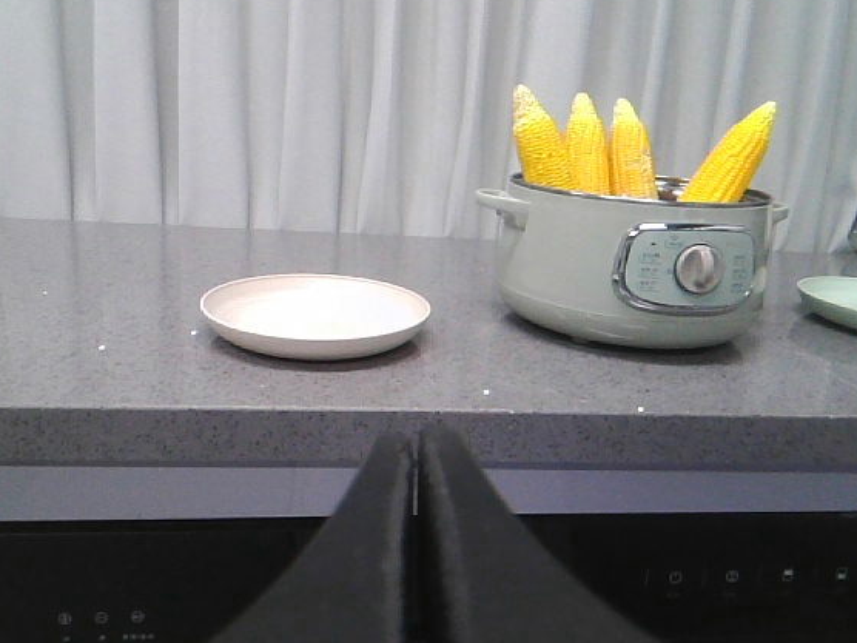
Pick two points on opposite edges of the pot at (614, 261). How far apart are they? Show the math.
Physical span ≈ 22.9 cm
Edge pixels: (498, 259), (766, 265)
Apparent span = √((766 − 498)² + (265 − 259)²) = 268 px
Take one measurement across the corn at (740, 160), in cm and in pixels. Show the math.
Physical span ≈ 4.4 cm
Edge pixels: (717, 143), (755, 171)
Apparent span = √((755 − 717)² + (171 − 143)²) = 47 px
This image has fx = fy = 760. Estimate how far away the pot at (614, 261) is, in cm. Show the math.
Distance = focal length × physical span / apparent span = 760 × 22.9 / 268 = 64.9 cm
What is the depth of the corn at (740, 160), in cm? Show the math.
Distance = focal length × physical span / apparent span = 760 × 4.4 / 47 = 71.1 cm
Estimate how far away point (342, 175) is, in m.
1.119
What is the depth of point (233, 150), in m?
1.079
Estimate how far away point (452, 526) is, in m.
0.088
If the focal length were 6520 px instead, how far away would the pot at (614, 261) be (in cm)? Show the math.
Distance = focal length × physical span / apparent span = 6520 × 22.9 / 268 = 557.1 cm
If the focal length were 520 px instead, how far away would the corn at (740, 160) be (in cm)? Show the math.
Distance = focal length × physical span / apparent span = 520 × 4.4 / 47 = 48.7 cm
